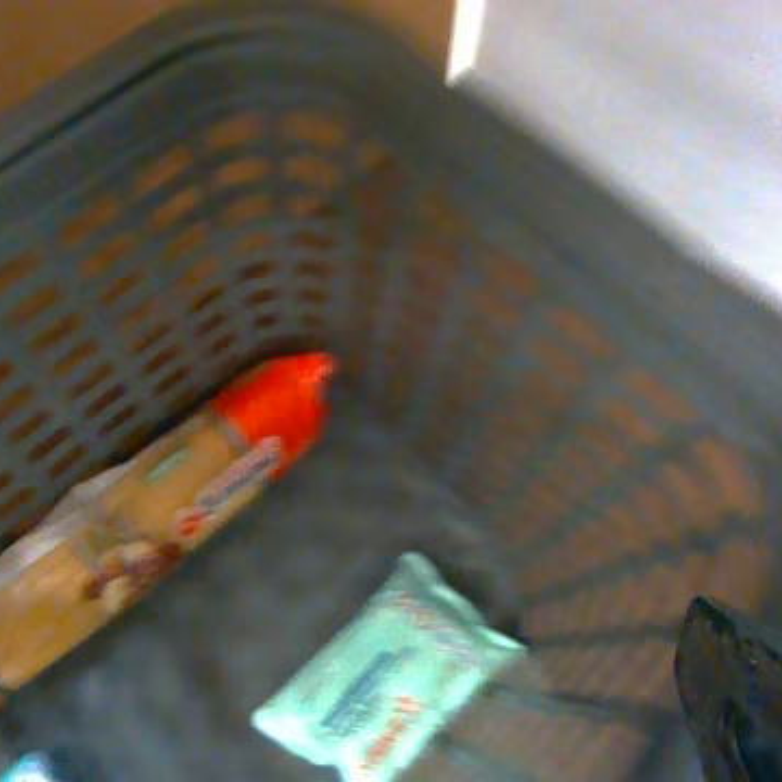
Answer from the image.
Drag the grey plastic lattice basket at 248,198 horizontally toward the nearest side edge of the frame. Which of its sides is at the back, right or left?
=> right
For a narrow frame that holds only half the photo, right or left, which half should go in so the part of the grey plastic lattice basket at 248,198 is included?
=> left
